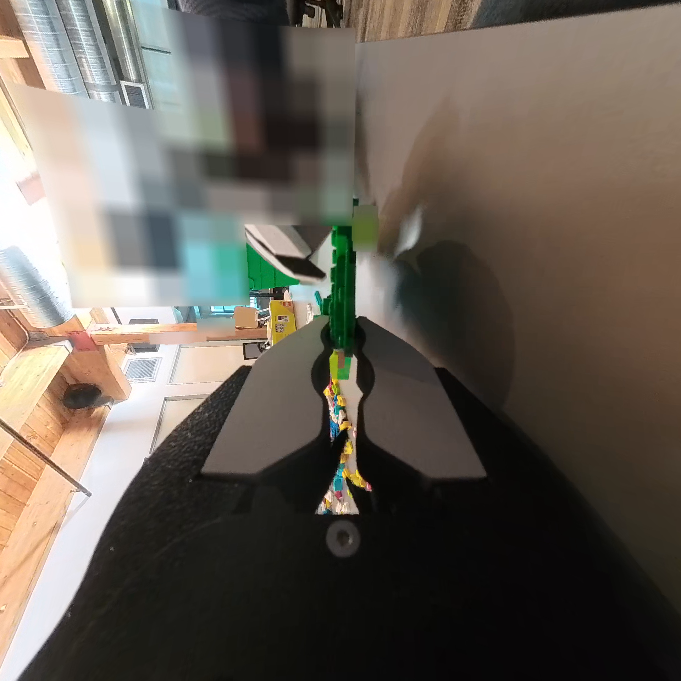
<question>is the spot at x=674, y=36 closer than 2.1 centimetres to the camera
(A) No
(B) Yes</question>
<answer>A</answer>
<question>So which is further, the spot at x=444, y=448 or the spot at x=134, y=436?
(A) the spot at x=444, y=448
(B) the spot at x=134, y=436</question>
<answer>B</answer>
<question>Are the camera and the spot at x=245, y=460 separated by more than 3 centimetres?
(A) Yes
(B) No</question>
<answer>A</answer>
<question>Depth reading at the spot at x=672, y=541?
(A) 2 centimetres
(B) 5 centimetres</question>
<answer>B</answer>
